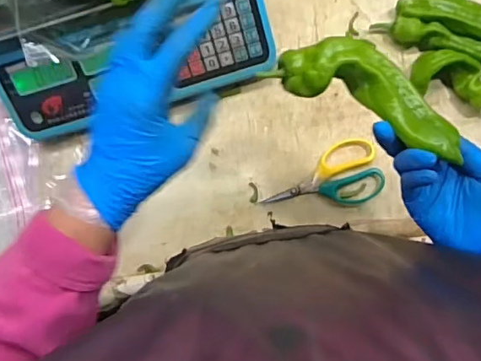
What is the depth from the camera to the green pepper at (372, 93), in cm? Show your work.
Edge pixels: (260, 73), (461, 164)
Actual size across the view ~ 18.3 cm
Size in pixels = sqrt((461 - 260)**2 + (164 - 73)**2) = 221 px
Focal length ~ 510 px
Depth = focal length * actual size / size in pixels = 510 * 18.3 / 221 = 42.2 cm
